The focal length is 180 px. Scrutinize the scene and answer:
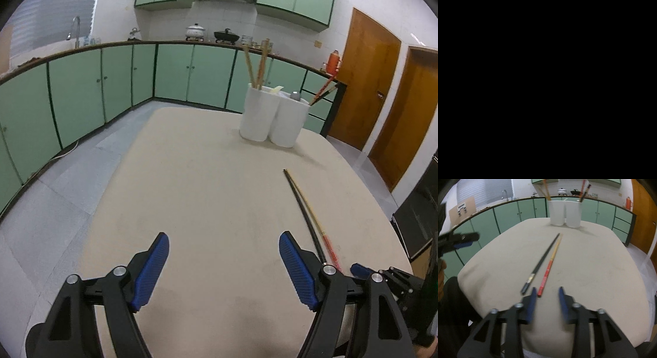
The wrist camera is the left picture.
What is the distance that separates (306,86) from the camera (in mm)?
1512

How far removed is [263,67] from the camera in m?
0.295

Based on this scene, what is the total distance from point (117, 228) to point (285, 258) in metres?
0.188

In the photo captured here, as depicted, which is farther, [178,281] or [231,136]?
[231,136]

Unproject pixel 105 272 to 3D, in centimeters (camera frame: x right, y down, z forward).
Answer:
(-12.2, 9.7, 14.4)

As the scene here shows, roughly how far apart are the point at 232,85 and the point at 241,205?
179.9 cm

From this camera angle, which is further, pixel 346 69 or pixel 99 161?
pixel 346 69

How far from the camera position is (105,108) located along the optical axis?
1.273 metres

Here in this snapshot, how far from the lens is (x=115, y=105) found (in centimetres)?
140.1

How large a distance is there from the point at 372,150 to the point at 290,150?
2.630 meters

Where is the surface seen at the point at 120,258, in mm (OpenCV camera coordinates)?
(-108, 85, 162)

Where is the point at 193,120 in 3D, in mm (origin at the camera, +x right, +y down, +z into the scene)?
(-66, -149, 445)

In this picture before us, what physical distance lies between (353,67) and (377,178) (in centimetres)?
146.4

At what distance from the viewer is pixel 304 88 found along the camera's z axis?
4.989 feet

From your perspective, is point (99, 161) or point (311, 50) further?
point (311, 50)

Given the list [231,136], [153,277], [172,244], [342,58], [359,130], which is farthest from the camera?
[359,130]

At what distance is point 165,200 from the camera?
237mm

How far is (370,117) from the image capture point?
1.806 metres

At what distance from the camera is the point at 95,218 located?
0.631 feet

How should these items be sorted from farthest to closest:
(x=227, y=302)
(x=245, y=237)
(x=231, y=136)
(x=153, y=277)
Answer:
(x=231, y=136) → (x=245, y=237) → (x=227, y=302) → (x=153, y=277)

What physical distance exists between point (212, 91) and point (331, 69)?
1.380 metres

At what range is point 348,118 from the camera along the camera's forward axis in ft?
6.442

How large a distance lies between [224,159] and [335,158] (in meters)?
0.351
